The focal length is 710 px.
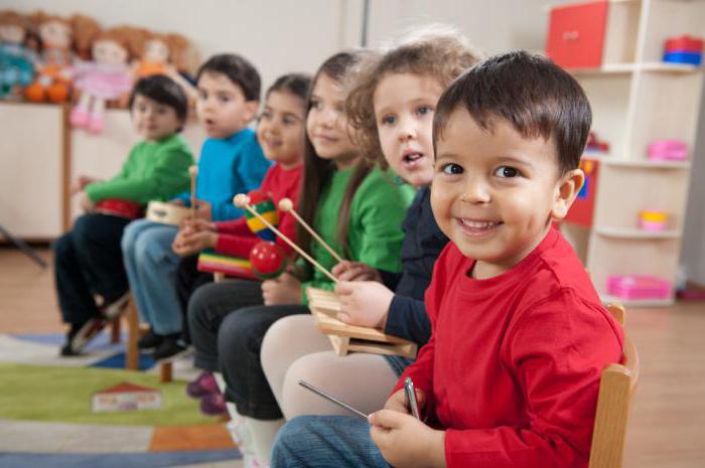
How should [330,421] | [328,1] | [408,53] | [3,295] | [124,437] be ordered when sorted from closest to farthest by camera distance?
[330,421] → [408,53] → [124,437] → [3,295] → [328,1]

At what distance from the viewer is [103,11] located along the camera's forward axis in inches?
149

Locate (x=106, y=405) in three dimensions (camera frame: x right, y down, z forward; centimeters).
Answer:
(-61, 42, 174)

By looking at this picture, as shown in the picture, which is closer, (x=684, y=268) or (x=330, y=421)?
(x=330, y=421)

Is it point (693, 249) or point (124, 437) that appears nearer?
point (124, 437)

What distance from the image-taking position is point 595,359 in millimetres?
628

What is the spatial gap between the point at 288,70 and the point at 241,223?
8.78 ft

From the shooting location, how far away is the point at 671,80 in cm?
320

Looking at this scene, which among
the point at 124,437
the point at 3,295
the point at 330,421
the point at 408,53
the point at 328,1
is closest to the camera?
the point at 330,421

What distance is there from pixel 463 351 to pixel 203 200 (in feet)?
4.29

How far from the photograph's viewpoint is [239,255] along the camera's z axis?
1.58m

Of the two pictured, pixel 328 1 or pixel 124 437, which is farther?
pixel 328 1

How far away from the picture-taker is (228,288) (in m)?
1.49

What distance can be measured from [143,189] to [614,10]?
2420mm

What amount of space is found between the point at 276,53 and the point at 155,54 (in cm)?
74

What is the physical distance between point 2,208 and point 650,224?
3121 millimetres

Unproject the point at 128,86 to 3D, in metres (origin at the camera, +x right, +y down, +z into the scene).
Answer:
(-1.16, -0.76, 3.64)

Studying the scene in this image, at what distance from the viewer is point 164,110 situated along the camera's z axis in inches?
84.5

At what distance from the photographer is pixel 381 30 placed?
4.27m

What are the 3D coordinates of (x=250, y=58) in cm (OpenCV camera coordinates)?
(-59, -102, 410)

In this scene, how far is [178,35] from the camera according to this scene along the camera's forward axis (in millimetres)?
3828

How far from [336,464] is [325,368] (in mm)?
193

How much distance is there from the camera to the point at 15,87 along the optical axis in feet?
11.4
